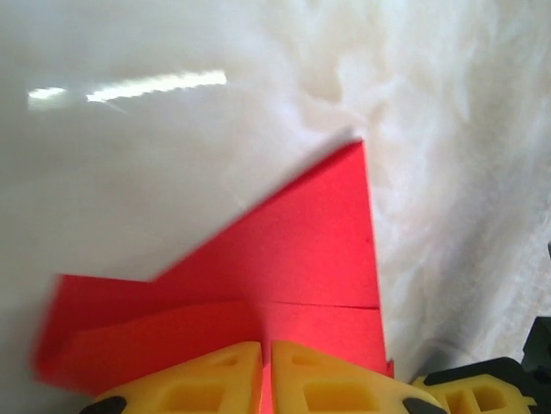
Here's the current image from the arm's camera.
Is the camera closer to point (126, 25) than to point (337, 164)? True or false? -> true
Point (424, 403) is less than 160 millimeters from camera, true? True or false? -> true
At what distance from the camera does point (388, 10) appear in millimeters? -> 92 millimeters
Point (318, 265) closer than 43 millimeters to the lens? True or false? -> false
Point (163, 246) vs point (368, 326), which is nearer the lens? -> point (163, 246)
